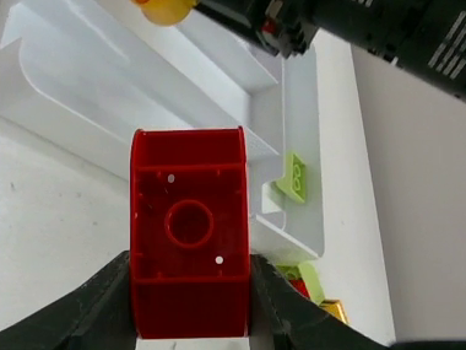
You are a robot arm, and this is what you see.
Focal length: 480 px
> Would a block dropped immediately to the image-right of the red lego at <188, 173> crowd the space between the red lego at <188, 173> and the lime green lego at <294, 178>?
yes
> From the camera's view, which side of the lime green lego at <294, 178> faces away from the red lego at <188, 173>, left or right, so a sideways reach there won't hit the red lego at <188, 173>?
right
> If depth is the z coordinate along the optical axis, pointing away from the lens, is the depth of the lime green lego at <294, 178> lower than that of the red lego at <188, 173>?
no
